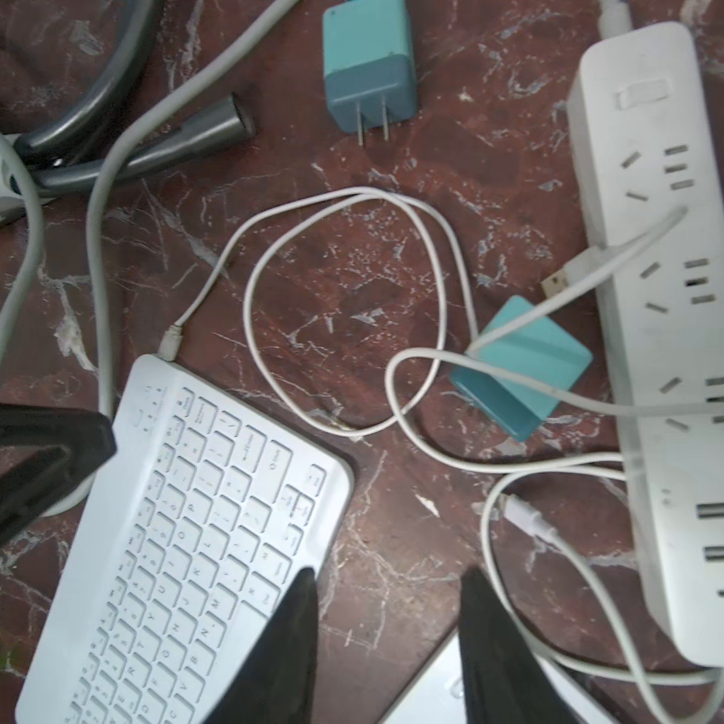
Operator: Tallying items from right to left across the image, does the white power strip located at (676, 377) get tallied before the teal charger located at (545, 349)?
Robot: yes
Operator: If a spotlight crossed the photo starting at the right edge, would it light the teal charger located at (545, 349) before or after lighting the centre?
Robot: before
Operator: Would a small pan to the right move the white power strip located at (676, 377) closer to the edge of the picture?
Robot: no
